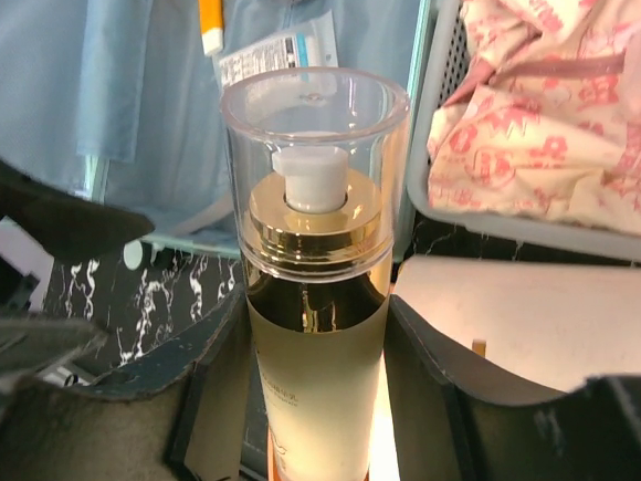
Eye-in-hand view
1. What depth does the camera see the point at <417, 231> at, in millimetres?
498 mm
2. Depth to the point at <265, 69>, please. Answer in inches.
20.5 in
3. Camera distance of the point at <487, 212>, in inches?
14.4 in
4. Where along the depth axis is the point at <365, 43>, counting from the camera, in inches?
20.3 in
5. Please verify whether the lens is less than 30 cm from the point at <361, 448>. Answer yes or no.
Yes
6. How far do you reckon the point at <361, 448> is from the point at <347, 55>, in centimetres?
46.9 cm
